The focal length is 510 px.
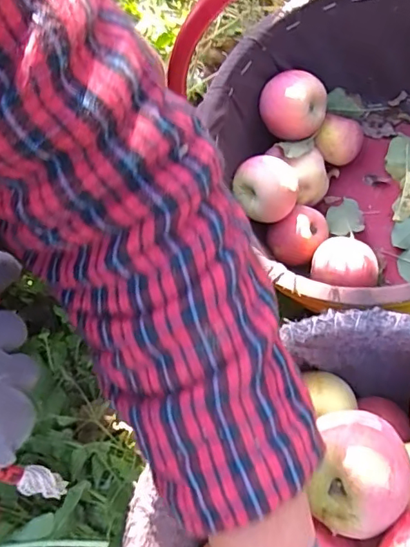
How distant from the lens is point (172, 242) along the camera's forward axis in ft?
0.784

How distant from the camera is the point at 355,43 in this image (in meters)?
0.608

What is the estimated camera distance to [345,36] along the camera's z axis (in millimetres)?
603

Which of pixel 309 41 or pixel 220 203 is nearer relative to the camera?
pixel 220 203

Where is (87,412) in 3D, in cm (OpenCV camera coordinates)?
(-12.5, 15.3, 59.5)

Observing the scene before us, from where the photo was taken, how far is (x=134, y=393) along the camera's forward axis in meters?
0.272

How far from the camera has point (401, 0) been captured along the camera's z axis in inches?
21.59

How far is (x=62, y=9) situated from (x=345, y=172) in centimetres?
53.5

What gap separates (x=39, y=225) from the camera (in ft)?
0.753

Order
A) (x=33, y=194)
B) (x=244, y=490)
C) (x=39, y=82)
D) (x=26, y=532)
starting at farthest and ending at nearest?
1. (x=26, y=532)
2. (x=244, y=490)
3. (x=33, y=194)
4. (x=39, y=82)

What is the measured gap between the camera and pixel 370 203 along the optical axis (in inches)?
25.13

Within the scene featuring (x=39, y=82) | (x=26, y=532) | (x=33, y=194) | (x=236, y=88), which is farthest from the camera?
(x=236, y=88)

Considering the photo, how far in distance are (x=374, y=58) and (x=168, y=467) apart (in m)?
0.569

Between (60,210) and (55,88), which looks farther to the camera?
(60,210)

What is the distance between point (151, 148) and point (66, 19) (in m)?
0.056

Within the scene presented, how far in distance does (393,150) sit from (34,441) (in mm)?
554

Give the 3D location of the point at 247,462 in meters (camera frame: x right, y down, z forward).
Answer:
(0.022, 0.092, 0.249)

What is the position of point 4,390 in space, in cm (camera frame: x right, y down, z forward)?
(-8.7, 5.2, 24.6)

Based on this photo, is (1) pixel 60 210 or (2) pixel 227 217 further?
(2) pixel 227 217

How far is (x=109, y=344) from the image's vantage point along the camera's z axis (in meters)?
0.262

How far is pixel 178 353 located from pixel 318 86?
0.451 metres

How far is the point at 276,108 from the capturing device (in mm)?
589

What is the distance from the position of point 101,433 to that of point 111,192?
41.7 cm
